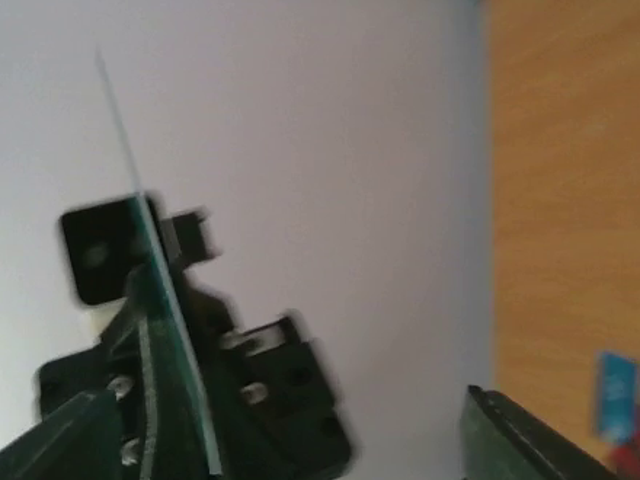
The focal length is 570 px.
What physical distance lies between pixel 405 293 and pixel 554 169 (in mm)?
268

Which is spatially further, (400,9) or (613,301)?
(400,9)

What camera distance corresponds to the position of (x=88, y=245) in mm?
222

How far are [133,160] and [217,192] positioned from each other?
0.382ft

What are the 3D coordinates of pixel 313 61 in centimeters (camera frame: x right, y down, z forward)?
(-1.0, -25.0, 79.5)

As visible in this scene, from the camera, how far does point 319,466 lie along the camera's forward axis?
183mm

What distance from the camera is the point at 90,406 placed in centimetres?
8.6

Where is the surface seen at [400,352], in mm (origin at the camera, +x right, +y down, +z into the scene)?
(110, 155, 802)

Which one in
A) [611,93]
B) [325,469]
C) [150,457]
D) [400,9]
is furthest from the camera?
[400,9]

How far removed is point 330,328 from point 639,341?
37.3 cm

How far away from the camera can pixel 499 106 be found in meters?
0.74

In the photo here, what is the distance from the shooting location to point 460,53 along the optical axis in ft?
2.79

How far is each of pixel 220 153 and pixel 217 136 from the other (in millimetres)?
24

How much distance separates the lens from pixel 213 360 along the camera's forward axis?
14.6cm

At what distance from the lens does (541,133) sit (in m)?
0.66

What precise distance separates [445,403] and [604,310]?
0.31 m

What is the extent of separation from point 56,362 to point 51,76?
61.8 cm

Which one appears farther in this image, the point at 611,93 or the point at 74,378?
the point at 611,93

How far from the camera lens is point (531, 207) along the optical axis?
67.4cm

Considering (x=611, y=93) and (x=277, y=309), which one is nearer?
(x=611, y=93)

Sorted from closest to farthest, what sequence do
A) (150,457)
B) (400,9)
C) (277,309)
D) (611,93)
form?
(150,457) → (611,93) → (277,309) → (400,9)

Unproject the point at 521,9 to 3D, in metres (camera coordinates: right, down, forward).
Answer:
(0.243, -0.279, 0.693)

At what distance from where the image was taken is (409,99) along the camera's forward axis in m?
0.83
